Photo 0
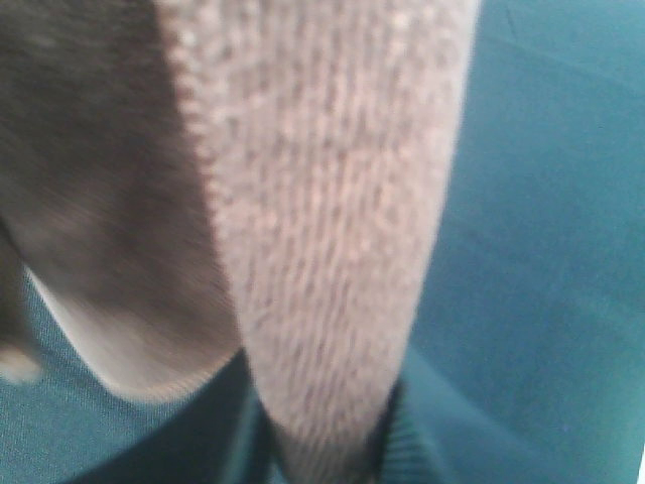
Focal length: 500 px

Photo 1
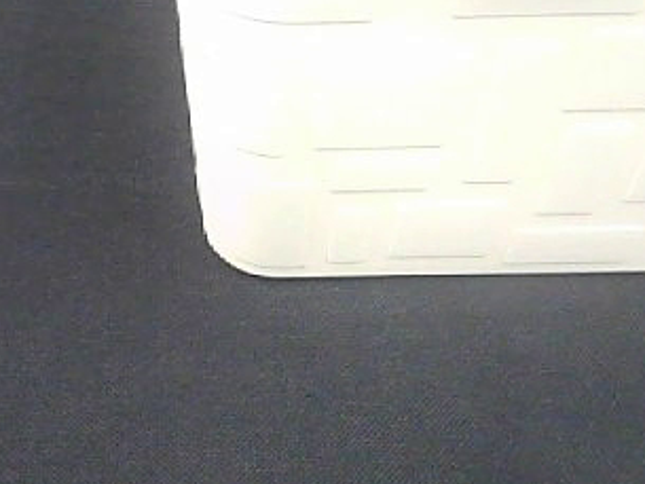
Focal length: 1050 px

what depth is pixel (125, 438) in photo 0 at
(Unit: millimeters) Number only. 344
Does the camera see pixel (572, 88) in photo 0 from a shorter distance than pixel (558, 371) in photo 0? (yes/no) no
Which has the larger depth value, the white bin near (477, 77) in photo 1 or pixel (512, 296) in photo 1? pixel (512, 296) in photo 1
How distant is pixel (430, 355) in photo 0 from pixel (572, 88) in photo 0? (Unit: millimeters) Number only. 362
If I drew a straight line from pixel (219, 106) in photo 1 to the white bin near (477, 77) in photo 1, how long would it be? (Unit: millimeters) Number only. 89
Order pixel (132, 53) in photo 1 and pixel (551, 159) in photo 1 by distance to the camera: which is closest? pixel (551, 159) in photo 1
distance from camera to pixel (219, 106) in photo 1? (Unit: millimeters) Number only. 377
